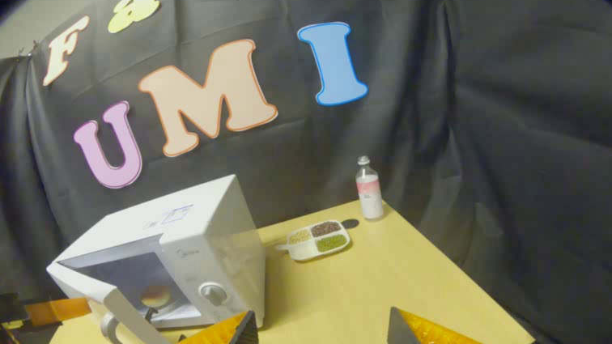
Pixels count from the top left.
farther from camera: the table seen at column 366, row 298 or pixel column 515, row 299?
pixel column 515, row 299

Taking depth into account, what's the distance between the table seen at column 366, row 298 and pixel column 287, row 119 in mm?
~573 millimetres

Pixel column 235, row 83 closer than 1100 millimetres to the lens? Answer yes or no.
yes

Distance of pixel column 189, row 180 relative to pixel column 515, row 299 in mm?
~1224 millimetres

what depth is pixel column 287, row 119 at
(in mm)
~749 millimetres

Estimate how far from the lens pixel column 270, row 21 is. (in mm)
~657 millimetres

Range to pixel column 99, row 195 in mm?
~708 millimetres

